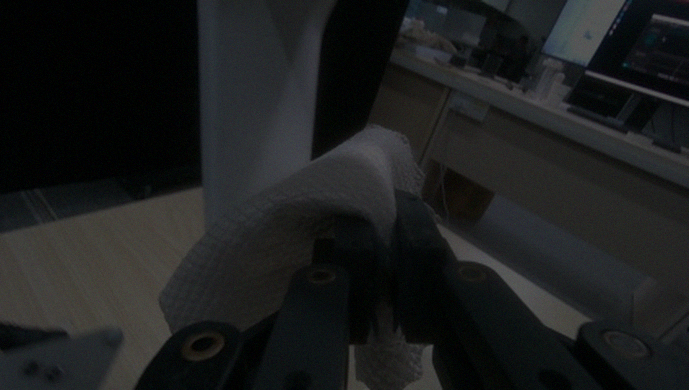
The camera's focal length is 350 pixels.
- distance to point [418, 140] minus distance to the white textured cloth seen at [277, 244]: 1.720 meters.
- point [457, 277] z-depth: 0.068 meters.
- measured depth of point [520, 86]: 1.793 meters.
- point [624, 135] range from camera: 1.403 meters.
